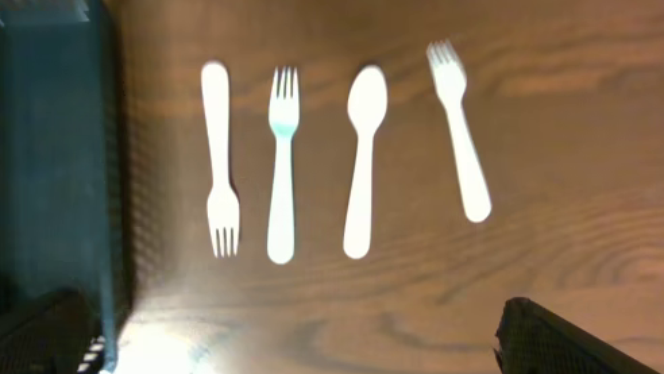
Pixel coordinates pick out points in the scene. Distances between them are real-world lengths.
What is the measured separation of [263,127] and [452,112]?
0.168 meters

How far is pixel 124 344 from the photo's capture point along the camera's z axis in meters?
0.347

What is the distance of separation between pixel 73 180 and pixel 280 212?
173 mm

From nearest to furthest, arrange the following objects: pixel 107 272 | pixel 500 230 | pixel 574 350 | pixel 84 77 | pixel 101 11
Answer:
pixel 574 350, pixel 107 272, pixel 101 11, pixel 84 77, pixel 500 230

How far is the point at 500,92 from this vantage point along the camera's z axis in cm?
40.6

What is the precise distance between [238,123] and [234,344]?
0.606ft

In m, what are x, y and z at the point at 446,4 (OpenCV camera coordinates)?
(0.103, -0.166, 0.400)

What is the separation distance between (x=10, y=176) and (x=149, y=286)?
0.146 meters

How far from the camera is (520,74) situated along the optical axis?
0.410 m

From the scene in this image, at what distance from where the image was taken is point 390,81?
39.0 centimetres

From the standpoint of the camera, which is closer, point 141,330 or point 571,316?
point 141,330

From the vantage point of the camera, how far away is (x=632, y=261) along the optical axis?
0.422 meters

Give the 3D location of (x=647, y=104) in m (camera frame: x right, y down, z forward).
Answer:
(0.291, -0.077, 0.430)

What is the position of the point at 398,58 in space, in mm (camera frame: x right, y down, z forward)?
(58, -114, 391)

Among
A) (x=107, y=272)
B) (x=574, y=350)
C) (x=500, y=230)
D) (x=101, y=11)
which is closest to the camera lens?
(x=574, y=350)

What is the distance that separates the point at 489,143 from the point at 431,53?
0.096 m

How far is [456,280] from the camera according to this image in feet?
1.295

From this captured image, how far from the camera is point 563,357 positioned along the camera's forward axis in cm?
8.0

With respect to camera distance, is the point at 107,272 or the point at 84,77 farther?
the point at 84,77

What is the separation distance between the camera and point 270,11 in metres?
0.373

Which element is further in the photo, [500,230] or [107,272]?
[500,230]

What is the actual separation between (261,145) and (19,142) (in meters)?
0.200

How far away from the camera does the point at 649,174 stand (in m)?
0.428
